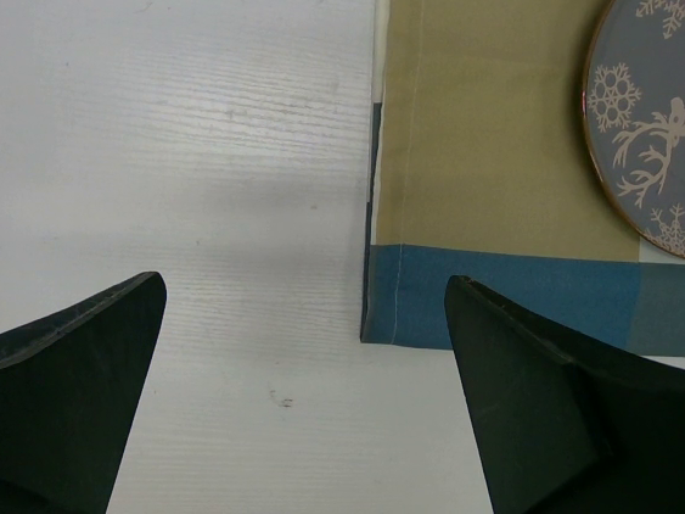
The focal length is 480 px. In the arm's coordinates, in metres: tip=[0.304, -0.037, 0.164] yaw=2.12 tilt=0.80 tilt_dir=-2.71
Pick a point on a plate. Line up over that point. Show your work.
Plate: pixel (650, 72)
Going straight down, the gripper lands at: (286, 235)
Gap right in the image ≈ 0.225 m
Gap up in the image ≈ 0.101 m
Image right, in the arm's axes = (cos(yaw), sin(yaw)) = (cos(2.12), sin(2.12)) = (-0.522, 0.853)
Image up, in the arm's axes = (-sin(yaw), cos(yaw)) = (-0.853, -0.522)
Move = gap right · image right + gap up · image up = 0.225 · (-0.522, 0.853) + 0.101 · (-0.853, -0.522) = (-0.204, 0.139) m
Goal = tip + move = (0.304, -0.037) + (-0.204, 0.139) = (0.100, 0.102) m
Distance to move = √((-0.204)² + 0.139²) = 0.247 m
Lined up before the move (within 0.02 m)? 0.247 ≥ 0.02, so no
